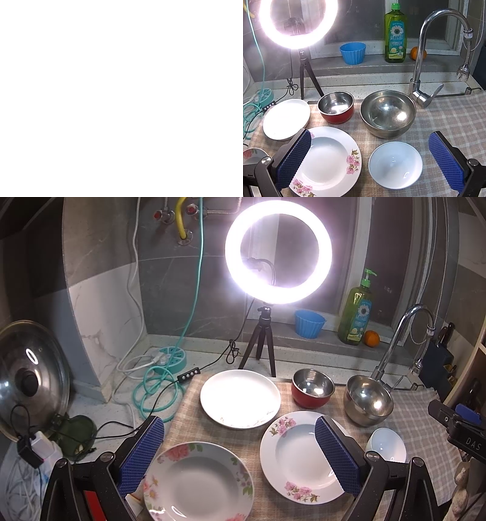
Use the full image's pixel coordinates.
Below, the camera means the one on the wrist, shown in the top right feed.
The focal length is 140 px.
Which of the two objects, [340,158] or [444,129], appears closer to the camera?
[340,158]

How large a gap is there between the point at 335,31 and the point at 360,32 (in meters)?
0.113

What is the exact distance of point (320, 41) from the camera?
23.46 inches

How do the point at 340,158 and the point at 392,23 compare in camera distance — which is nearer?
the point at 340,158

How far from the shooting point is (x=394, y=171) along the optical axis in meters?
0.274

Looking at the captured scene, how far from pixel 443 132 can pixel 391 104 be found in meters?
0.172

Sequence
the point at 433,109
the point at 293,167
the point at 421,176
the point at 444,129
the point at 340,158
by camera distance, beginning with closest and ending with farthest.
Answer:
the point at 293,167, the point at 421,176, the point at 340,158, the point at 444,129, the point at 433,109

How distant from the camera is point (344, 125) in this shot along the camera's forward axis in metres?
0.400

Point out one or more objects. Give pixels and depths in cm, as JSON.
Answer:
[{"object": "white bowl", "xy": [395, 165], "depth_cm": 28.1}, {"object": "checked cloth", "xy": [460, 129], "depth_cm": 34.7}]

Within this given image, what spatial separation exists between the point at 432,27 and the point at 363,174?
2.231 ft

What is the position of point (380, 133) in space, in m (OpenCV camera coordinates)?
(0.038, 0.083, 0.324)

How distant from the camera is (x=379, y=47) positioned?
1.996ft

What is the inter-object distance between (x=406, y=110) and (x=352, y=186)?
230mm

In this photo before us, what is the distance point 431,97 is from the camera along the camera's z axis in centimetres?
40.4

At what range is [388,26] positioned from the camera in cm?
46.1

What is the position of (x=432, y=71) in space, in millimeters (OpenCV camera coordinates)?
(285, -111, 549)

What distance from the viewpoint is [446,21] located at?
0.550 meters

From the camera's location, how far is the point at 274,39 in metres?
0.357
